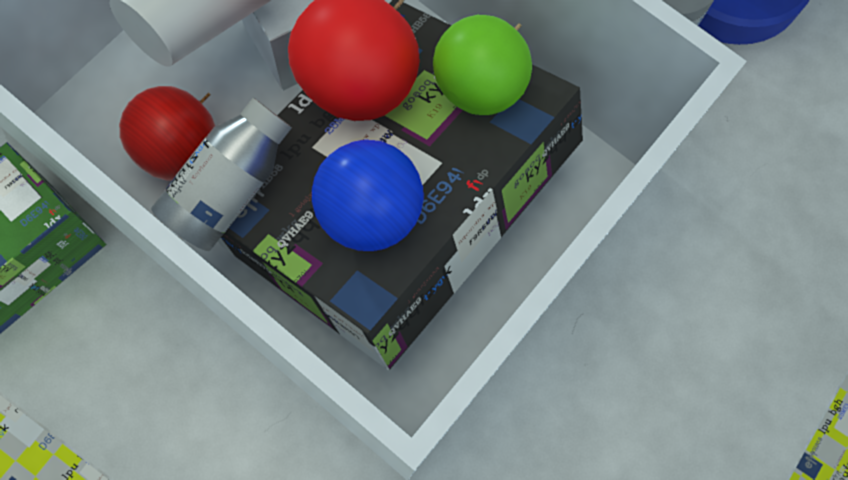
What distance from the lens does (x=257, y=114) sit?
0.53 meters

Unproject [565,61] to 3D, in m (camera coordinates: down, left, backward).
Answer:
(-0.127, -0.100, -0.624)

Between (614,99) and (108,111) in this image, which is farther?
(108,111)

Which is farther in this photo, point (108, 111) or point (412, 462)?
point (108, 111)

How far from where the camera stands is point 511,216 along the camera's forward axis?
1.924 ft

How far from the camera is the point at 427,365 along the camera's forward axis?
620 millimetres

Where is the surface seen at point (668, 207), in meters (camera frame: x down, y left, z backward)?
(-0.025, -0.185, -0.665)

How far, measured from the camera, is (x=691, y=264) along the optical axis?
25.68 inches

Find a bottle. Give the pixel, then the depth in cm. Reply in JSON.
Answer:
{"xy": [222, 176], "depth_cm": 52.8}

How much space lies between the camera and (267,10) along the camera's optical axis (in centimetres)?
61.0

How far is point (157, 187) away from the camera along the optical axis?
650 mm

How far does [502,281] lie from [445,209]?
118 mm

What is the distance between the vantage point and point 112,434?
60.1 centimetres

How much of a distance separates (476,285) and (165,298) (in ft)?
0.73

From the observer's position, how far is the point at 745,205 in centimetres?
66.7

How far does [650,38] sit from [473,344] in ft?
0.79

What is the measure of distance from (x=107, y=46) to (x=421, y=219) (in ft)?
1.03
